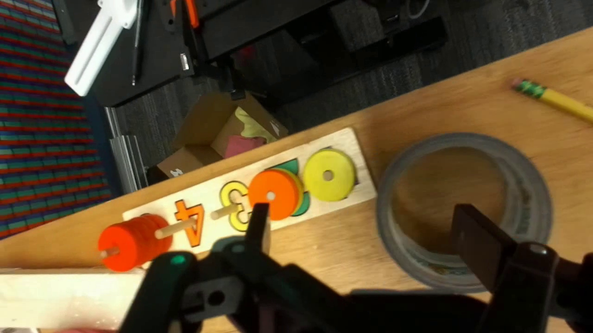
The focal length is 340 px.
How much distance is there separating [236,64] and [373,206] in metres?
1.071

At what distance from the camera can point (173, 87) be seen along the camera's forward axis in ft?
4.207

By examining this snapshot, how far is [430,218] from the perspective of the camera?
0.782 ft

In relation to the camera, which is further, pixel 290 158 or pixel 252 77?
pixel 252 77

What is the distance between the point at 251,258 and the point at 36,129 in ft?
3.940

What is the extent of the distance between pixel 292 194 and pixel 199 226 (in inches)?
3.67

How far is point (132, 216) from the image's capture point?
294 mm

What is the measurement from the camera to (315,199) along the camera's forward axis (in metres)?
0.247

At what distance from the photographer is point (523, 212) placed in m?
0.208

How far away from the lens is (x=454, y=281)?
213 millimetres

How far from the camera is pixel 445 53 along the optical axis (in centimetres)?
101.3

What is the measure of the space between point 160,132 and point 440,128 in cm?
126.2

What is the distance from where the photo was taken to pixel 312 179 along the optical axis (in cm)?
23.6

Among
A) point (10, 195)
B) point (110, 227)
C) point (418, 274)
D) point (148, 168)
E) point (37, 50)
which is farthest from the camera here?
point (148, 168)

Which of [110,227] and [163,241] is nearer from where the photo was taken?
[110,227]

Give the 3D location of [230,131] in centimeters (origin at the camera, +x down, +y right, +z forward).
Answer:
(-13.1, -23.8, 119.8)

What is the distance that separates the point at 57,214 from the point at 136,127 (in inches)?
18.04

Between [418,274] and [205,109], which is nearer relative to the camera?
[418,274]

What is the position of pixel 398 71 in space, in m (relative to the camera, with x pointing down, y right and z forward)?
(-0.300, 0.310, 1.054)

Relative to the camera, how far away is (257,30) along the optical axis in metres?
0.406

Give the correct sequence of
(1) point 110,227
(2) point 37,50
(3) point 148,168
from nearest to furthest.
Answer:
(1) point 110,227, (2) point 37,50, (3) point 148,168

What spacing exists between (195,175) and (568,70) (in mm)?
271

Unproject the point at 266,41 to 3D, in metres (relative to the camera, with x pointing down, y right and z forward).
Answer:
(-0.437, -0.108, 1.166)
